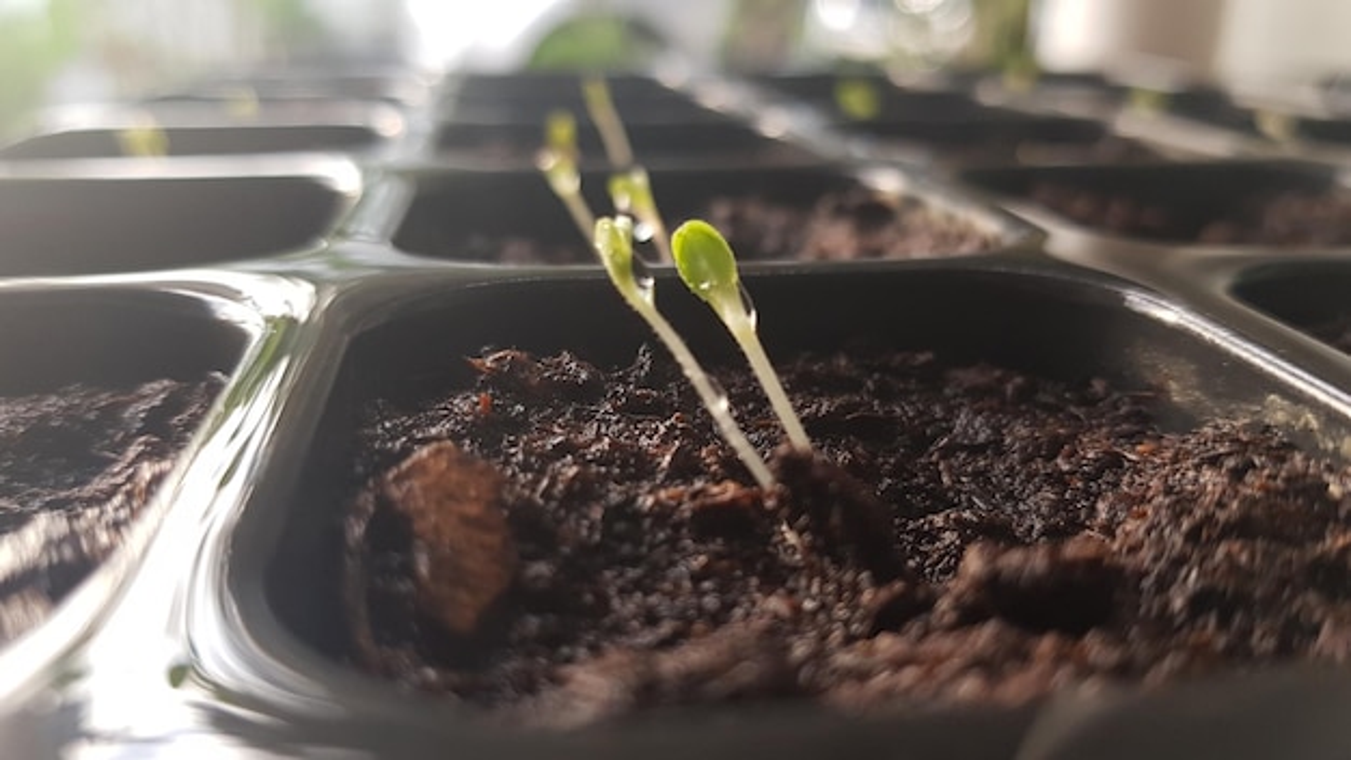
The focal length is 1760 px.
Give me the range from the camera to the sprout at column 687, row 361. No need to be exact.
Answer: Roughly 98 millimetres
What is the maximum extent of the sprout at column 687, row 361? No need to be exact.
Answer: Roughly 18 millimetres
